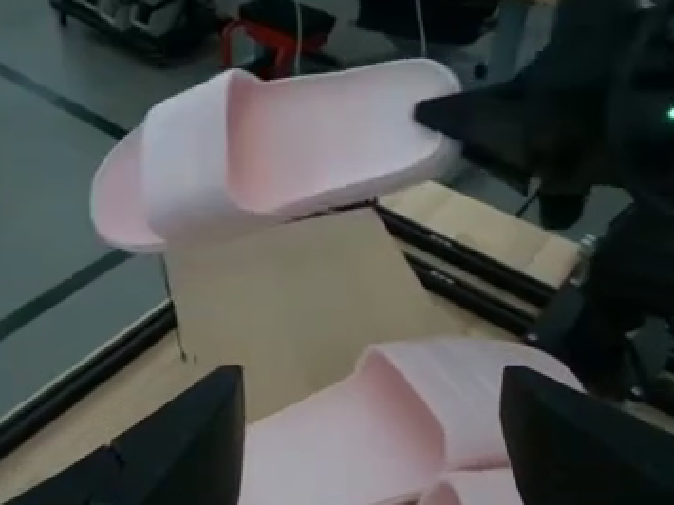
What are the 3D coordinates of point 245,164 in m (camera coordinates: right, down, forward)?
(-0.052, -0.049, 0.350)

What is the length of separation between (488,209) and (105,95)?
8.111ft

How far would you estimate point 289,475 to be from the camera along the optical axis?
33.6 centimetres

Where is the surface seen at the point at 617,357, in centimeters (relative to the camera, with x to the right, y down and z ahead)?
(27.2, 10.3, 59.7)

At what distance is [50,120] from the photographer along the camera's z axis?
104.43 inches

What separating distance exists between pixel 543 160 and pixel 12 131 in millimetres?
2723

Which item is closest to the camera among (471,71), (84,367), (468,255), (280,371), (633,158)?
(633,158)

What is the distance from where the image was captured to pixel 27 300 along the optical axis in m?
1.821

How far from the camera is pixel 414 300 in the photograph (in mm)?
489

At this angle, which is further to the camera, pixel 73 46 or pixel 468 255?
pixel 73 46

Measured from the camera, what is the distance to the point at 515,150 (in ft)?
1.101

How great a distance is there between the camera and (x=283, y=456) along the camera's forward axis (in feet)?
1.134

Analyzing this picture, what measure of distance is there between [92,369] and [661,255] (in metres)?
0.533

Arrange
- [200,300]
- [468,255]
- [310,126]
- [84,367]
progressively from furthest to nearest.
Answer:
[468,255] → [84,367] → [200,300] → [310,126]

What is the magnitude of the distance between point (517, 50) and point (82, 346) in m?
1.679

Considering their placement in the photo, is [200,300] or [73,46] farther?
[73,46]

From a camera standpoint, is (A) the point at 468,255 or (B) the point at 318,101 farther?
(A) the point at 468,255

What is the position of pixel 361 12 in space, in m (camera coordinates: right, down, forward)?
(0.098, -0.977, 2.581)

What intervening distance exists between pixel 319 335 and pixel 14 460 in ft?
1.031

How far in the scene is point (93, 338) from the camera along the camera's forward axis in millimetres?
1704

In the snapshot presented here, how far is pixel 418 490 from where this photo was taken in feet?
1.090

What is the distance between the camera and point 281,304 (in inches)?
18.97
